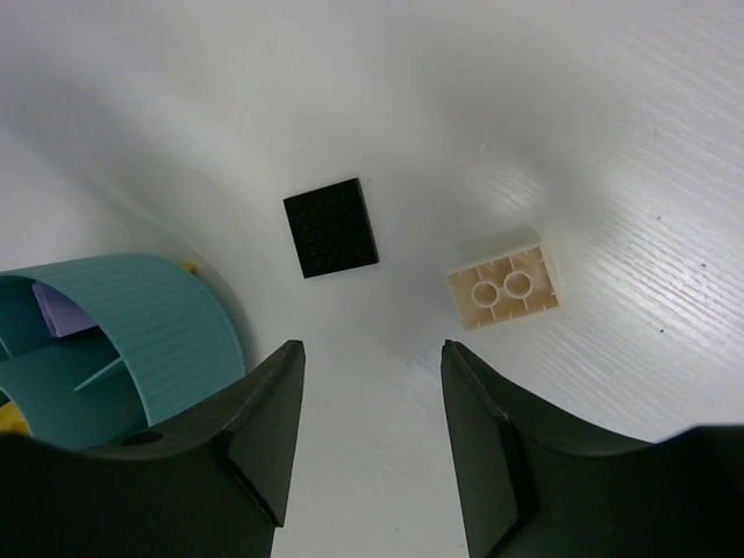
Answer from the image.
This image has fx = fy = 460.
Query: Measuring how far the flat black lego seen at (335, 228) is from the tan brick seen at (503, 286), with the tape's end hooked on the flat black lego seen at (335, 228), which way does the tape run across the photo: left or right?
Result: right
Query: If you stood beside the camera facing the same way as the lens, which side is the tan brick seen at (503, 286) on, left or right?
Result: right
